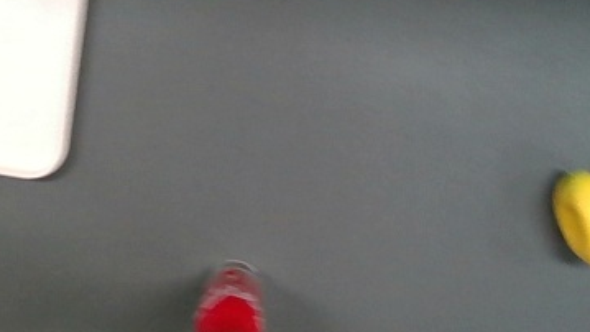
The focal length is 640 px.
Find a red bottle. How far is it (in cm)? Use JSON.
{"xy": [229, 319], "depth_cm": 47.3}
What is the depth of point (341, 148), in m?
0.592
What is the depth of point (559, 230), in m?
0.589
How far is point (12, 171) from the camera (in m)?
0.610
